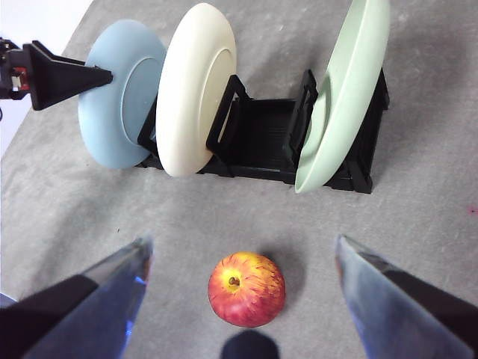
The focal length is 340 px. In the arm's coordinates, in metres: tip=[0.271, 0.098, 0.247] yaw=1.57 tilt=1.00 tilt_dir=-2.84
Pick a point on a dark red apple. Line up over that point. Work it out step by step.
Dark red apple: pixel (246, 290)
Spot straight below the gripper: (350, 330)
Gap right in the image ≈ -0.078 m
Gap up in the image ≈ 0.029 m
Image right, in the arm's axes = (cos(yaw), sin(yaw)) = (cos(1.57), sin(1.57)) = (0.001, 1.000)
Image up, in the arm's axes = (-sin(yaw), cos(yaw)) = (-1.000, 0.001)
Move = gap right × image right + gap up × image up = -0.078 × (0.001, 1.000) + 0.029 × (-1.000, 0.001) = (-0.029, -0.078) m
Goal = tip + move = (0.271, 0.098) + (-0.029, -0.078) = (0.242, 0.020) m
Length of the move = √((-0.029)² + (-0.078)²) = 0.083 m
Lined up already (within 0.02 m)? 0.083 ≥ 0.02, so no
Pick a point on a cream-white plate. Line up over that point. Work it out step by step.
Cream-white plate: pixel (196, 83)
Spot straight below the gripper: (350, 330)
Gap right in the image ≈ -0.084 m
Gap up in the image ≈ 0.199 m
Image right, in the arm's axes = (cos(yaw), sin(yaw)) = (cos(1.57), sin(1.57)) = (0.001, 1.000)
Image up, in the arm's axes = (-sin(yaw), cos(yaw)) = (-1.000, 0.001)
Move = gap right × image right + gap up × image up = -0.084 × (0.001, 1.000) + 0.199 × (-1.000, 0.001) = (-0.199, -0.084) m
Goal = tip + move = (0.271, 0.098) + (-0.199, -0.084) = (0.072, 0.014) m
Length of the move = √((-0.199)² + (-0.084)²) = 0.216 m
Lined up already (within 0.02 m)? 0.216 ≥ 0.02, so no
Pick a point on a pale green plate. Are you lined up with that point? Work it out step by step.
Pale green plate: pixel (347, 89)
Spot straight below the gripper: (350, 330)
Gap right in the image ≈ 0.048 m
Gap up in the image ≈ 0.122 m
Image right, in the arm's axes = (cos(yaw), sin(yaw)) = (cos(1.57), sin(1.57)) = (0.001, 1.000)
Image up, in the arm's axes = (-sin(yaw), cos(yaw)) = (-1.000, 0.001)
Move = gap right × image right + gap up × image up = 0.048 × (0.001, 1.000) + 0.122 × (-1.000, 0.001) = (-0.122, 0.048) m
Goal = tip + move = (0.271, 0.098) + (-0.122, 0.048) = (0.149, 0.146) m
Length of the move = √((-0.122)² + 0.048²) = 0.131 m
Lined up (within 0.02 m)? 0.131 ≥ 0.02, so no
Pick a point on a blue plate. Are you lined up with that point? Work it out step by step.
Blue plate: pixel (123, 97)
Spot straight below the gripper: (350, 330)
Gap right in the image ≈ -0.211 m
Gap up in the image ≈ 0.258 m
Image right, in the arm's axes = (cos(yaw), sin(yaw)) = (cos(1.57), sin(1.57)) = (0.001, 1.000)
Image up, in the arm's axes = (-sin(yaw), cos(yaw)) = (-1.000, 0.001)
Move = gap right × image right + gap up × image up = -0.211 × (0.001, 1.000) + 0.258 × (-1.000, 0.001) = (-0.258, -0.211) m
Goal = tip + move = (0.271, 0.098) + (-0.258, -0.211) = (0.013, -0.113) m
Length of the move = √((-0.258)² + (-0.211)²) = 0.333 m
Lined up (within 0.02 m)? 0.333 ≥ 0.02, so no
